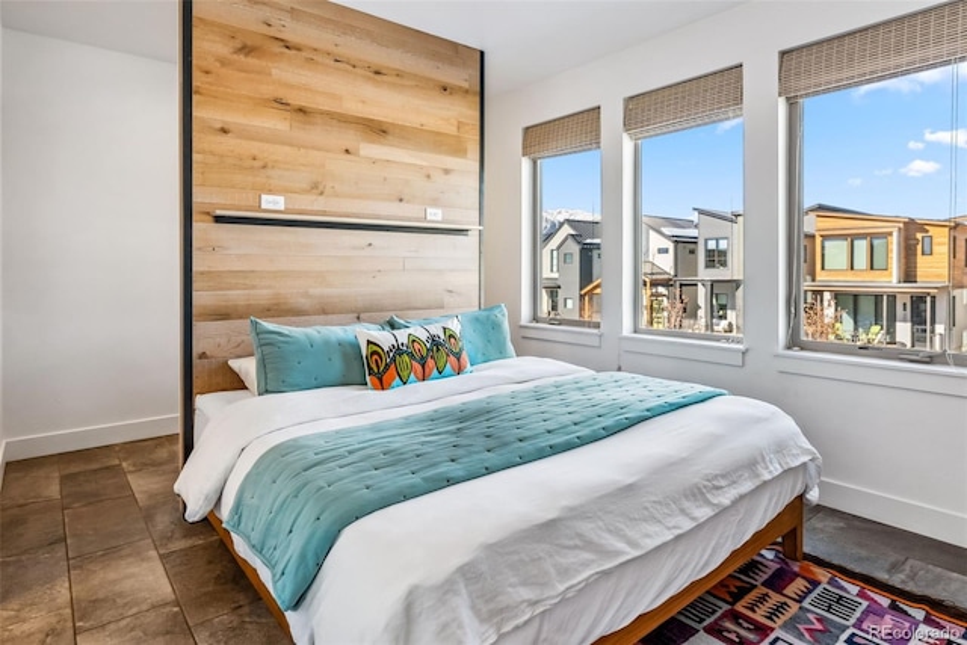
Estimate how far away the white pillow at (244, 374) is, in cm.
276.0
